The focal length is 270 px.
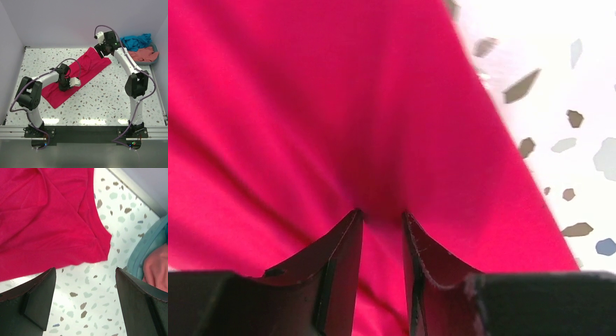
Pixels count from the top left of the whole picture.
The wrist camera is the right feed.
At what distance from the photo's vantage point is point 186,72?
11.8cm

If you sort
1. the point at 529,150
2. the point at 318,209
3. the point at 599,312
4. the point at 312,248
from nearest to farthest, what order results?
the point at 599,312, the point at 312,248, the point at 529,150, the point at 318,209

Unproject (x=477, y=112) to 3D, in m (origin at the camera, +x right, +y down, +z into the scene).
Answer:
(0.036, -0.026, 0.122)

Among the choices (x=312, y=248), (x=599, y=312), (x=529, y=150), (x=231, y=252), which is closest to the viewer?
(x=599, y=312)

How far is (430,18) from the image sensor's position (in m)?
0.10

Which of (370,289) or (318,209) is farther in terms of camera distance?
(370,289)

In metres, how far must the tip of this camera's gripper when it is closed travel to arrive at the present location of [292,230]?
0.06

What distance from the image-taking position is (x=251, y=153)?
0.14 meters

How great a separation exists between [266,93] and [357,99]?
4.1 centimetres

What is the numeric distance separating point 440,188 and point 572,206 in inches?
2.95

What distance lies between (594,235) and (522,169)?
0.07 m

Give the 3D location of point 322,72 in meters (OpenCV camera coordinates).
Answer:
(-0.032, -0.042, 0.117)

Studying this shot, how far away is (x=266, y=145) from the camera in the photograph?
136 millimetres

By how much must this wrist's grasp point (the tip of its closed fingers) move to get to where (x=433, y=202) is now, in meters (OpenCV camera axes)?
(0.028, -0.007, 0.001)

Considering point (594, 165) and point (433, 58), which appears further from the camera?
point (594, 165)

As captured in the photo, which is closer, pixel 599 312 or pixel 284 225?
pixel 599 312

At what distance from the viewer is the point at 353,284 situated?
0.366ft

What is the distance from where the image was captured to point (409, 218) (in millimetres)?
126

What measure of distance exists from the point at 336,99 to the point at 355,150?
0.087 feet

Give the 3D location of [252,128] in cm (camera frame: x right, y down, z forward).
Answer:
(-7.0, -2.0, 13.1)

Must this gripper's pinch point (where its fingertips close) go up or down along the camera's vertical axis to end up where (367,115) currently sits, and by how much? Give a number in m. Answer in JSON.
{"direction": "up", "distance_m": 0.050}

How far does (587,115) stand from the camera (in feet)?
0.40

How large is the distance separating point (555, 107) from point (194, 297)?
13.7 centimetres

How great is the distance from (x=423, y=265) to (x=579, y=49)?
0.10 meters

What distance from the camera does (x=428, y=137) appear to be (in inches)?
5.13

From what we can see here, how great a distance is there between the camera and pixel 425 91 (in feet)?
0.39

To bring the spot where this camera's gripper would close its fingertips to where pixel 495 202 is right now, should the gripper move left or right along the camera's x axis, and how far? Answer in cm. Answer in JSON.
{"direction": "right", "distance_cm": 6.1}
